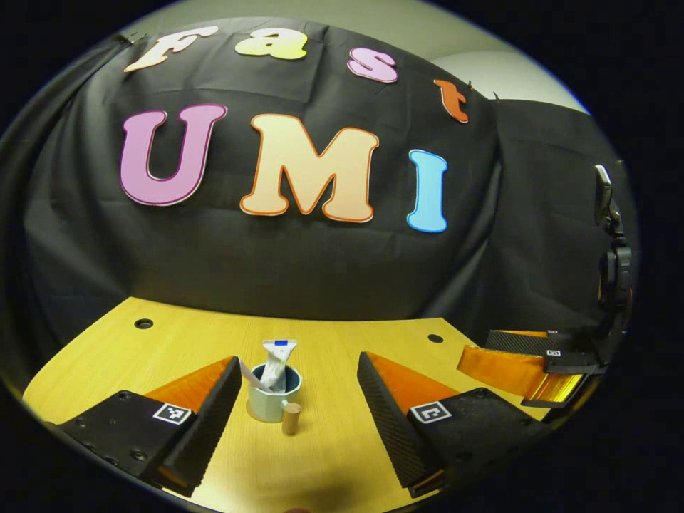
Operator: How far away does the wooden desktop at pixel [337, 342] sit from the point where this was shot?
Robot: 0.580 m.
Operator: Taking pixel [267, 118] as the closer one, how much farther is pixel [335, 335]?
Robot: 0.146 m.
Operator: Is the gap between the camera and the small wooden cylinder at pixel [291, 419] smaller than 0.4 m? (Y/N)
Robot: Y.
Operator: What's the camera depth reading for pixel [402, 146]?
Robot: 0.615 m.
Operator: Is pixel [263, 375] further back in the scene than pixel [325, 328]? (Y/N)
Robot: N.
Operator: How far off is pixel [344, 291] from whoever took this picture?
Robot: 0.684 m.
Operator: Tell me the distance from the viewpoint to pixel [402, 315].
Robot: 0.791 m.
